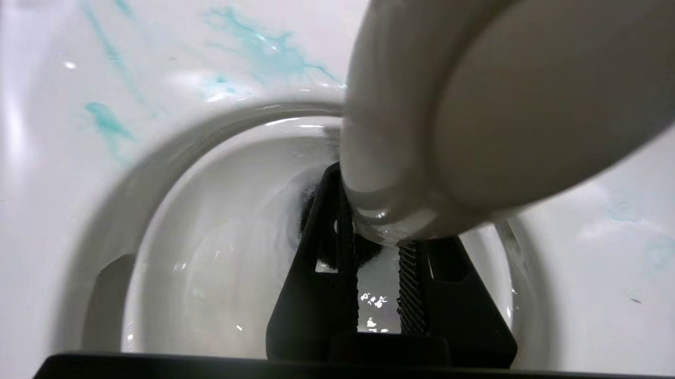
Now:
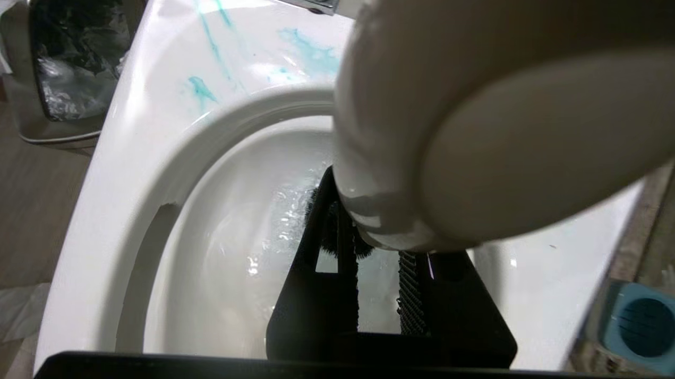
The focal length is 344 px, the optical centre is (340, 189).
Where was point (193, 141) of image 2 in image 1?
[116, 192]
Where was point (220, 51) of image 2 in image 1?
[121, 57]
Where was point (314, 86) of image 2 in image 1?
[270, 98]
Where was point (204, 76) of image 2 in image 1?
[107, 99]
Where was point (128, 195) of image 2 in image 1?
[47, 275]
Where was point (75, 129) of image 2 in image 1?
out of view
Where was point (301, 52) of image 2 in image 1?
[244, 46]
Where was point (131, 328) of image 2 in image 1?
out of view
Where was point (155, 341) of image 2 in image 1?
out of view
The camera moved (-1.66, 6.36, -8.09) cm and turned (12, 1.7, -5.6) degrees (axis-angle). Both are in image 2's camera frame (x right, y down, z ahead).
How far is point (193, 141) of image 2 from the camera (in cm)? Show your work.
Same point in image 1: (116, 192)
Lens distortion: small
Without the rotation = (116, 192) rotated by (-12, -1.7, 5.6) degrees = (94, 242)
Disparity in y = 242 - 141 = 101 px
Pixels from centre = 242 - 189 = 53 px
Depth = (focal length × move down - pixels from centre × move ahead) / disparity = (344 × 6.36 - 53 × (-8.09)) / 101 = (2187.84 - (-428.77)) / 101 = 2616.61 / 101 = 25.9 cm
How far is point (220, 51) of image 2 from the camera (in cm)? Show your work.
Same point in image 1: (121, 57)
Lens distortion: small
Without the rotation = (121, 57) rotated by (-12, -1.7, 5.6) degrees = (130, 113)
Disparity in x = 130 - 220 = -90 px
Pixels from centre = 130 - 340 = -210 px
Depth = (focal length × move right - pixels from centre × move ahead) / disparity = (344 × (-1.66) - (-210) × (-8.09)) / (-90) = (-571.04 - 1698.9) / (-90) = -2269.94 / (-90) = 25.2 cm
